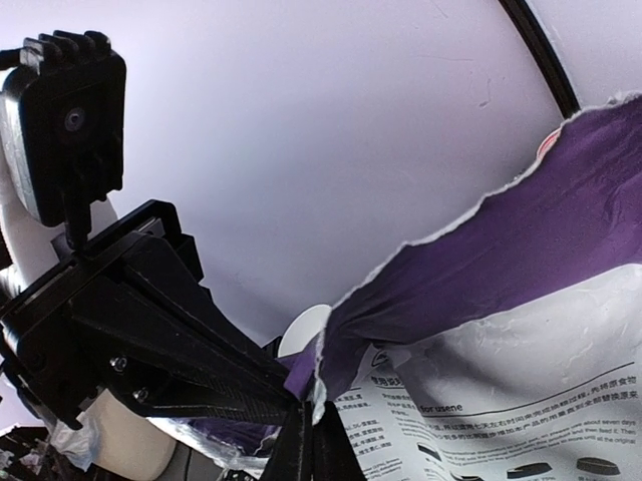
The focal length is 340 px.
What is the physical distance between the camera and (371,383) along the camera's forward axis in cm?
12.0

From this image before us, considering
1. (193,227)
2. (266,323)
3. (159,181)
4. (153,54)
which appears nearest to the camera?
(153,54)

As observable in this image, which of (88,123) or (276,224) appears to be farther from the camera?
(276,224)

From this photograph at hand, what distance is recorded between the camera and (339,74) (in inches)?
18.06

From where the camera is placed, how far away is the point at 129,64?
0.426 meters

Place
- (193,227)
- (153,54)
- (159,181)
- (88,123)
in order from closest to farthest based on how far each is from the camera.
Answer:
(88,123), (153,54), (159,181), (193,227)

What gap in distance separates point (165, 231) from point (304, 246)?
0.433 m

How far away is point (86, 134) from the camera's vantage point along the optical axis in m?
0.081

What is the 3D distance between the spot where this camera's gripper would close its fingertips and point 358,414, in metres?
0.033

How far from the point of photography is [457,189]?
21.56 inches

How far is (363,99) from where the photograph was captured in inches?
18.76

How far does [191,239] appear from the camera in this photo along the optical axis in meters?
0.161

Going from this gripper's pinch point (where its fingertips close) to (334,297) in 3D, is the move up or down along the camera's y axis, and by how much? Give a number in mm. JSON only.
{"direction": "down", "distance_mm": 52}

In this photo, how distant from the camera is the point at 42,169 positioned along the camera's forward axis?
0.072 meters

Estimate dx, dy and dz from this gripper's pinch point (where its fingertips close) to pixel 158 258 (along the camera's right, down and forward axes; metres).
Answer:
(-0.056, -0.046, 0.024)

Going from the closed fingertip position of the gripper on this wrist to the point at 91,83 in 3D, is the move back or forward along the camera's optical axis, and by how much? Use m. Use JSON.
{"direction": "back", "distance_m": 0.021}

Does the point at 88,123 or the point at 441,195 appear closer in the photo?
the point at 88,123

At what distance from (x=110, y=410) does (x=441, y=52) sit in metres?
0.902

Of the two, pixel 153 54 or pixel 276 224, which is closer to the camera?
pixel 153 54

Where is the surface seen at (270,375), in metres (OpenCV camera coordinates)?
(-0.013, 0.041, 0.100)

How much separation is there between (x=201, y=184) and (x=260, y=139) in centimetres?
12.0

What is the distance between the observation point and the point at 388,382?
0.394 feet

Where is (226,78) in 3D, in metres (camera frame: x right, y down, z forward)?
(-0.124, -0.236, 0.452)

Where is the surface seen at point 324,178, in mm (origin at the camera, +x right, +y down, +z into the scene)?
(20, -97, 530)

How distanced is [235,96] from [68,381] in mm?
450

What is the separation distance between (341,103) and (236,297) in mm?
389

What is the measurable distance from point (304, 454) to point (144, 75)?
0.537 metres
